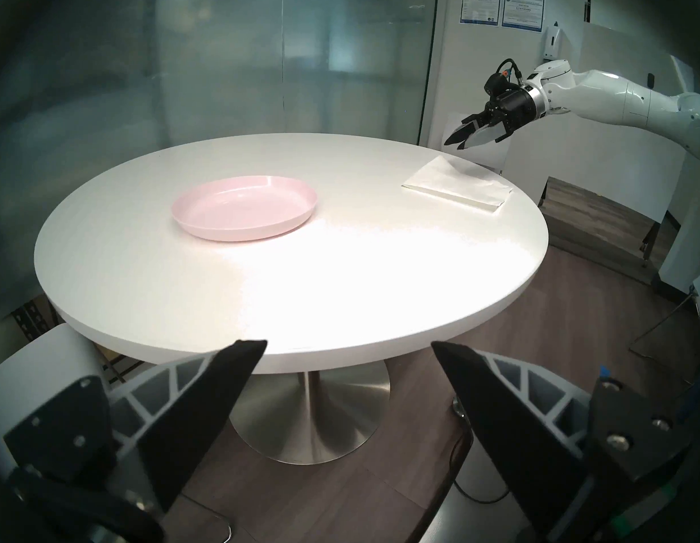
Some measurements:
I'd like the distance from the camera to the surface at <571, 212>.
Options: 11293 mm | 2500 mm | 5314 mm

2500 mm

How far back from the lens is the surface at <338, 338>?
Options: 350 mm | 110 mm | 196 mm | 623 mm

196 mm

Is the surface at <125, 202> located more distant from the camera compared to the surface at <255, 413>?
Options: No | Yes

No

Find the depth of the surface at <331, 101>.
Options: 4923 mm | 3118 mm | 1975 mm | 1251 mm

1251 mm

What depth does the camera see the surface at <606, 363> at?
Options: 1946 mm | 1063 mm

1063 mm

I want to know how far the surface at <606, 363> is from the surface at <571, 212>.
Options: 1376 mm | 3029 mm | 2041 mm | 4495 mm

2041 mm

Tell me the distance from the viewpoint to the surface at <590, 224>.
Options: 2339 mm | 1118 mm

2339 mm

